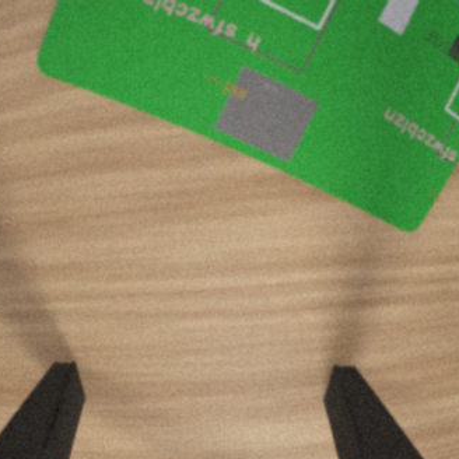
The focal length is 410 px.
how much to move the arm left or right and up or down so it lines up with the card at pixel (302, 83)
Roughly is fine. Right by 2 cm and up by 7 cm
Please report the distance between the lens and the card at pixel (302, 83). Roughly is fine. 7 cm
